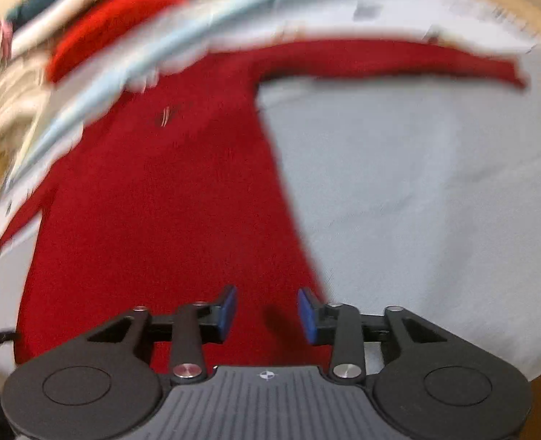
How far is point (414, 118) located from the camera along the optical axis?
0.254 meters

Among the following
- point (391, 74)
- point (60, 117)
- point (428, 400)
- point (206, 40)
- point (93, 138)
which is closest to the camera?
point (428, 400)

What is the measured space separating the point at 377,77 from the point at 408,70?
0.144ft

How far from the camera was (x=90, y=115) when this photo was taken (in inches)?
24.58

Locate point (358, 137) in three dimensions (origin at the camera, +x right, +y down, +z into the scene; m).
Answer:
(0.092, -0.087, 0.266)

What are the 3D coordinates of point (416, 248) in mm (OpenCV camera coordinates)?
(117, 22, 194)

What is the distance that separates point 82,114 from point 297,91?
72.3 cm

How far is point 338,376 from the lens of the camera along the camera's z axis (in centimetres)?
5.4

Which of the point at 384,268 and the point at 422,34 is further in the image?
the point at 422,34

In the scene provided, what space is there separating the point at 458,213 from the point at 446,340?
0.172m

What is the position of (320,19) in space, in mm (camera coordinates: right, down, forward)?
(104, -415, 442)

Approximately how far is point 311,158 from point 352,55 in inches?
6.71

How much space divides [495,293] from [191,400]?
0.718ft

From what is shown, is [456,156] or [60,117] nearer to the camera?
[456,156]

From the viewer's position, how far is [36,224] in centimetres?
45.3

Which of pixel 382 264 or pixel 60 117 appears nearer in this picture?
pixel 382 264

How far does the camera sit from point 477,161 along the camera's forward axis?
0.205 meters

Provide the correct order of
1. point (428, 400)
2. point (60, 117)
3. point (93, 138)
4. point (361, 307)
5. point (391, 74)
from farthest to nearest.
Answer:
point (60, 117)
point (93, 138)
point (391, 74)
point (361, 307)
point (428, 400)

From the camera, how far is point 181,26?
659mm

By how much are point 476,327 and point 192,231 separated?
273 millimetres

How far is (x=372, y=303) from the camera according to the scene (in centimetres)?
18.7

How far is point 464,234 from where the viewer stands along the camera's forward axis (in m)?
0.182

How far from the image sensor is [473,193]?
194 mm
